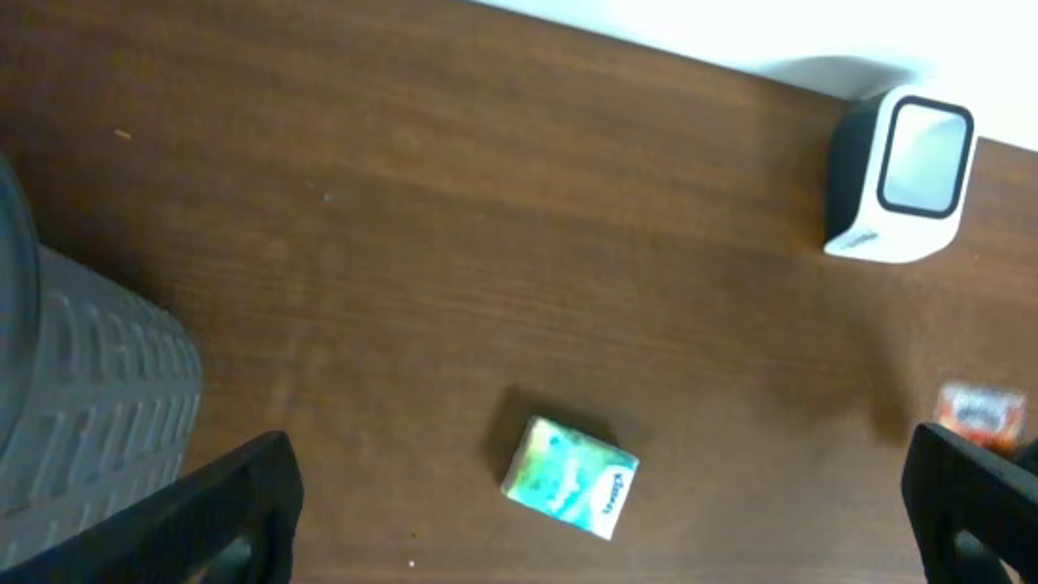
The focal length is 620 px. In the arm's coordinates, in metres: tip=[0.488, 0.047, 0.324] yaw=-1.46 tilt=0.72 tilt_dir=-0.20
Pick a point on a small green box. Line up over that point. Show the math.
Small green box: at (570, 479)
Spot straight below the gripper: (470, 402)
Error right in the image ≈ 0.062 m
Error up in the image ≈ -0.046 m
Image right, in the arm's axes = (cos(yaw), sin(yaw)) = (cos(-1.46), sin(-1.46)) = (0.111, -0.994)
Image up, in the arm's axes = (-sin(yaw), cos(yaw)) = (0.994, 0.111)
Move = error right · image right + error up · image up = 0.062 · (0.111, -0.994) + (-0.046) · (0.994, 0.111) = (-0.039, -0.067) m
Target = tip + move = (0.488, 0.047) + (-0.039, -0.067) = (0.449, -0.020) m
Length of the move = √((-0.039)² + (-0.067)²) = 0.078 m
Lined up before the move (within 0.02 m)? 0.078 ≥ 0.02, so no
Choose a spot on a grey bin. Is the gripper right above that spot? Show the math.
Grey bin: at (99, 354)
Spot straight below the gripper: (470, 402)
Error right in the image ≈ -0.145 m
Error up in the image ≈ 0.020 m
Image right, in the arm's axes = (cos(yaw), sin(yaw)) = (cos(-1.46), sin(-1.46)) = (0.111, -0.994)
Image up, in the arm's axes = (-sin(yaw), cos(yaw)) = (0.994, 0.111)
Move = error right · image right + error up · image up = -0.145 · (0.111, -0.994) + 0.020 · (0.994, 0.111) = (0.004, 0.146) m
Target = tip + move = (0.488, 0.047) + (0.004, 0.146) = (0.492, 0.193) m
Length of the move = √(0.004² + 0.146²) = 0.146 m
Lined up (within 0.02 m)? 0.146 ≥ 0.02, so no
